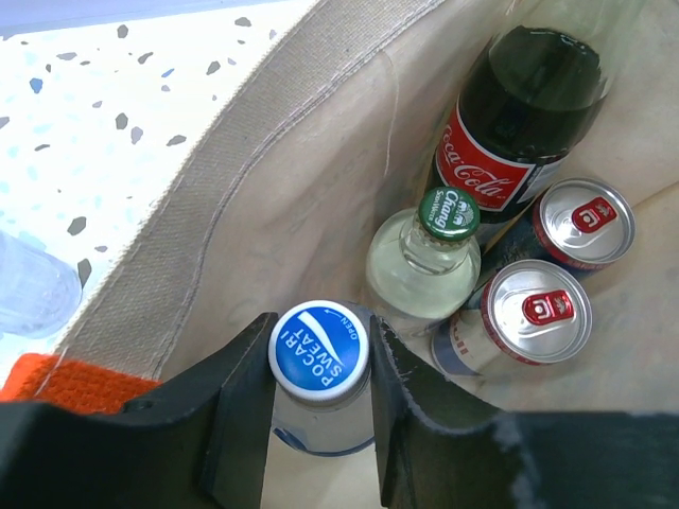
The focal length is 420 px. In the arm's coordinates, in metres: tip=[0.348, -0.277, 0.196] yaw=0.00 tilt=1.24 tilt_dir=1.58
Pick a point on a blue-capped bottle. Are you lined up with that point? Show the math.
Blue-capped bottle: pixel (319, 345)
Going straight down, the gripper lands at: (323, 326)
Gap right in the image ≈ 0.001 m
Gap up in the image ≈ -0.013 m
Image right, in the arm's axes = (cos(yaw), sin(yaw)) = (cos(0.00), sin(0.00)) = (1.000, 0.000)
Image up, in the arm's axes = (-sin(yaw), cos(yaw)) = (0.000, 1.000)
Move = gap right · image right + gap up · image up = 0.001 · (1.000, 0.000) + (-0.013) · (0.000, 1.000) = (0.001, -0.013) m
New position = tip + move = (0.348, -0.277) + (0.001, -0.013) = (0.349, -0.290) m
Distance to move = √(0.001² + (-0.013)²) = 0.013 m
Lined up (within 0.02 m)? 0.013 < 0.02, so yes
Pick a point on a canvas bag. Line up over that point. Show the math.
Canvas bag: pixel (265, 222)
Going straight down, the gripper lands at: (323, 326)
Gap right in the image ≈ -0.019 m
Gap up in the image ≈ 0.030 m
Image right, in the arm's axes = (cos(yaw), sin(yaw)) = (cos(0.00), sin(0.00)) = (1.000, 0.000)
Image up, in the arm's axes = (-sin(yaw), cos(yaw)) = (0.000, 1.000)
Move = gap right · image right + gap up · image up = -0.019 · (1.000, 0.000) + 0.030 · (0.000, 1.000) = (-0.019, 0.030) m
New position = tip + move = (0.348, -0.277) + (-0.019, 0.030) = (0.329, -0.247) m
Distance to move = √((-0.019)² + 0.030²) = 0.036 m
Lined up to begin with (within 0.02 m)? 0.036 ≥ 0.02, so no
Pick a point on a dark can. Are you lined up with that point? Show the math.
Dark can: pixel (578, 227)
Going straight down, the gripper lands at: (323, 326)
Gap right in the image ≈ 0.132 m
Gap up in the image ≈ 0.064 m
Image right, in the arm's axes = (cos(yaw), sin(yaw)) = (cos(0.00), sin(0.00)) = (1.000, 0.000)
Image up, in the arm's axes = (-sin(yaw), cos(yaw)) = (0.000, 1.000)
Move = gap right · image right + gap up · image up = 0.132 · (1.000, 0.000) + 0.064 · (0.000, 1.000) = (0.132, 0.064) m
New position = tip + move = (0.348, -0.277) + (0.132, 0.064) = (0.480, -0.213) m
Distance to move = √(0.132² + 0.064²) = 0.147 m
Lined up (within 0.02 m)? 0.147 ≥ 0.02, so no
